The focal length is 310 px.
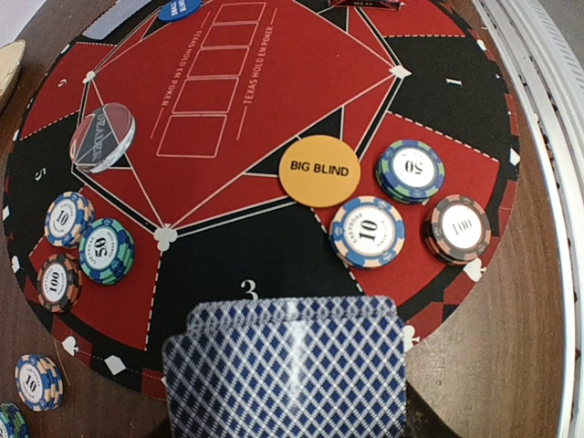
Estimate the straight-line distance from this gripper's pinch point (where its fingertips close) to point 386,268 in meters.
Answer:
0.09

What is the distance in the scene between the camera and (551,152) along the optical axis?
187 millimetres

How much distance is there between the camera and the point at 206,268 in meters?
0.17

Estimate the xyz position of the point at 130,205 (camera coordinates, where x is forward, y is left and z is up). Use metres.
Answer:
(0.184, 0.113, 0.015)

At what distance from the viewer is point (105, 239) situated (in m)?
0.17

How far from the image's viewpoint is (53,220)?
0.557 ft

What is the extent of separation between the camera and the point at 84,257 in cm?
16.4

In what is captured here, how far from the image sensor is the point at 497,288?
0.16 meters

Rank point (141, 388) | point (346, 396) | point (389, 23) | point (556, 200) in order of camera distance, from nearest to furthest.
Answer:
1. point (346, 396)
2. point (141, 388)
3. point (556, 200)
4. point (389, 23)

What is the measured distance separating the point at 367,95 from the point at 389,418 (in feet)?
0.65

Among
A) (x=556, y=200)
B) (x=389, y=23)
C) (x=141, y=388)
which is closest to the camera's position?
(x=141, y=388)

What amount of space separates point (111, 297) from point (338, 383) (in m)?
0.16

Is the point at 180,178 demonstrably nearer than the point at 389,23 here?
Yes

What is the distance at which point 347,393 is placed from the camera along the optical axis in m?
0.07

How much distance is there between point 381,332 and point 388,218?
101 mm

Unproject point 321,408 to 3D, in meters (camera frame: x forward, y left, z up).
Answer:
(0.064, -0.005, -0.043)

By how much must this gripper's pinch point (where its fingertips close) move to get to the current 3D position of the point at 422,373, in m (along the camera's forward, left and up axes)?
(0.055, -0.067, -0.028)

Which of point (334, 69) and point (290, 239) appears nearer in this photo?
point (290, 239)

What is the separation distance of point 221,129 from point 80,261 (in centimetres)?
13.0

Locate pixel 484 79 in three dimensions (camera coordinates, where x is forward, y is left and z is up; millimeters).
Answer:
(205, -154, 124)

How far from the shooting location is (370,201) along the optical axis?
6.56 inches

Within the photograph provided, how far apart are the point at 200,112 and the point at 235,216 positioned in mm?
88

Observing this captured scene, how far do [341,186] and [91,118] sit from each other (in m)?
0.21

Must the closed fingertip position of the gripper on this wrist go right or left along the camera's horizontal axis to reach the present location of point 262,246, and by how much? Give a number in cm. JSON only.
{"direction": "left", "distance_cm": 2.2}

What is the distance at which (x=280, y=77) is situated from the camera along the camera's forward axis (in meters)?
0.21

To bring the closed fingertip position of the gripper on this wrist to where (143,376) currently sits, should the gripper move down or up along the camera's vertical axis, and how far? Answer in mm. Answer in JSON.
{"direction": "down", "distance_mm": 35}

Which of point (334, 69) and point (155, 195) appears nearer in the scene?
point (155, 195)
